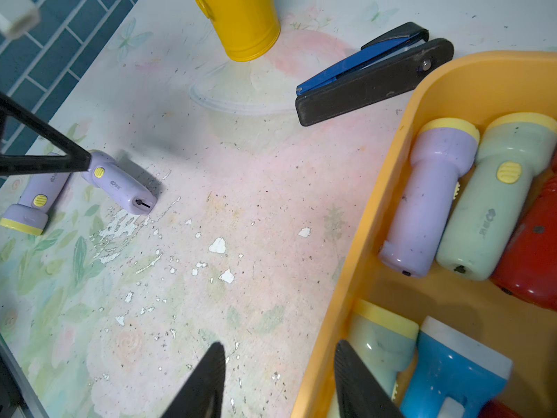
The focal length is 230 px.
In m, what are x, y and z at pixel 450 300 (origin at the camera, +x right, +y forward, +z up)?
(0.139, 0.191, -0.069)

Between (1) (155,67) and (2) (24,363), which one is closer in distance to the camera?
(2) (24,363)

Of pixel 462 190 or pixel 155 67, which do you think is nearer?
pixel 462 190

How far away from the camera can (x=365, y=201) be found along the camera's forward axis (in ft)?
0.799

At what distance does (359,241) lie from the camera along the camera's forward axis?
0.158 meters

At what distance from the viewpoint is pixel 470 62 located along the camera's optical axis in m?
0.180

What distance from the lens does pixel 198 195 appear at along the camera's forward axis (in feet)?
0.991

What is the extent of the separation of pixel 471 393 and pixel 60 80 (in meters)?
0.777

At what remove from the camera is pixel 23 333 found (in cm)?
30.3

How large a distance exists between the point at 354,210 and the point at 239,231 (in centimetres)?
12.7

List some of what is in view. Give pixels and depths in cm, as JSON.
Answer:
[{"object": "yellow storage box", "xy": [441, 91], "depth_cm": 19.1}]

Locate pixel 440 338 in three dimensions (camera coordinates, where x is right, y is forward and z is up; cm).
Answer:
(10.6, 15.3, -7.9)

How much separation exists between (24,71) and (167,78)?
313 mm

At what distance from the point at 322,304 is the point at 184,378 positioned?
15.5 cm

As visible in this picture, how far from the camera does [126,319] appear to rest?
268mm

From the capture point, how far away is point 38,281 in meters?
0.326

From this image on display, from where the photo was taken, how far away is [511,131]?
18.5cm

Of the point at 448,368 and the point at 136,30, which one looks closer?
the point at 448,368
